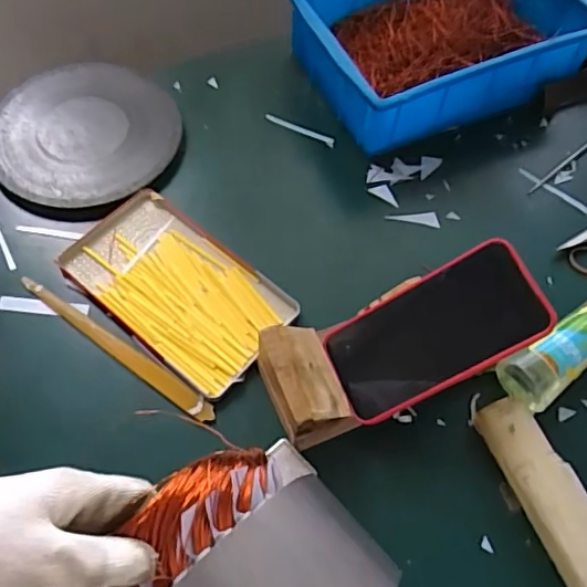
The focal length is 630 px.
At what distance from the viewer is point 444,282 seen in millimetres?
480

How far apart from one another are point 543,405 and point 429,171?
257 mm

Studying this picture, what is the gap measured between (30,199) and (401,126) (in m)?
0.365

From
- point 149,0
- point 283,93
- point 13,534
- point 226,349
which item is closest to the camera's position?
point 13,534

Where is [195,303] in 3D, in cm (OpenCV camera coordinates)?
(-8.7, 0.9, 55.1)

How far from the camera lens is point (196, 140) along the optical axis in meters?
0.646

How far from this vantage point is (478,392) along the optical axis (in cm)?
52.6

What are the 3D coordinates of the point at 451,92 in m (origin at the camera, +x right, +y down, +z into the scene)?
(0.153, -0.195, 0.605)

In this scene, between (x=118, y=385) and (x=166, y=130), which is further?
(x=166, y=130)

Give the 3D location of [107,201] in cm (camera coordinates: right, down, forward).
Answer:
(-17.7, -8.7, 58.6)

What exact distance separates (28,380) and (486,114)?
1.729ft

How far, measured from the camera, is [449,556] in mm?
467

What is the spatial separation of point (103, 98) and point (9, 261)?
7.85 inches

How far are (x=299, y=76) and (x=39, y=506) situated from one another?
538 millimetres

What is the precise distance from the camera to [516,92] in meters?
0.662

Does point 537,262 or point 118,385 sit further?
point 537,262

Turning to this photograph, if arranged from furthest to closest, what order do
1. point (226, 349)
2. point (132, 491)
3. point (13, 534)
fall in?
point (226, 349), point (132, 491), point (13, 534)

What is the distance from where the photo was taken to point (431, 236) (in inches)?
23.98

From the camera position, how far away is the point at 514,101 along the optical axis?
2.214 ft

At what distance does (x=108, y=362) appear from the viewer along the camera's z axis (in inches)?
20.53

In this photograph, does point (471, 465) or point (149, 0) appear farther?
point (149, 0)

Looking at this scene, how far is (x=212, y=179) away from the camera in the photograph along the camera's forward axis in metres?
0.637

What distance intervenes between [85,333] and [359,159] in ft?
1.051
